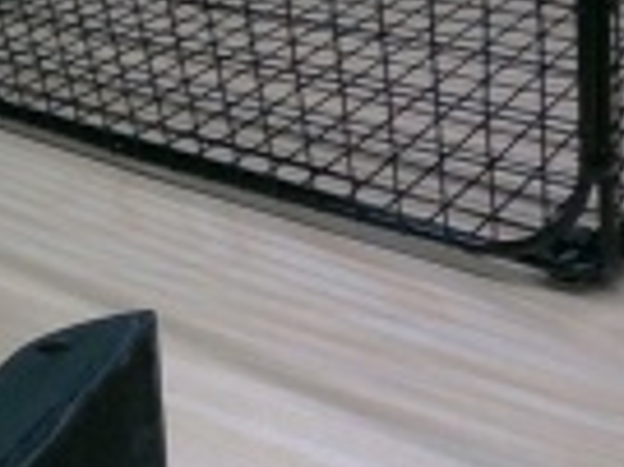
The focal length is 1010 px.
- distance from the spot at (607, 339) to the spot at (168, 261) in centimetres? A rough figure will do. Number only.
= 11
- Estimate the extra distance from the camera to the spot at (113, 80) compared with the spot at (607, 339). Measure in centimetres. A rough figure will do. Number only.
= 15
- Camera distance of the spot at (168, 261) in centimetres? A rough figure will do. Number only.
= 26
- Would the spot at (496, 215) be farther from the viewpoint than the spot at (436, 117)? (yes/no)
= No.
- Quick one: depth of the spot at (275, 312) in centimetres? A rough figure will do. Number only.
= 24
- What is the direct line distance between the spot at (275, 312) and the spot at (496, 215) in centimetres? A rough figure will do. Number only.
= 6
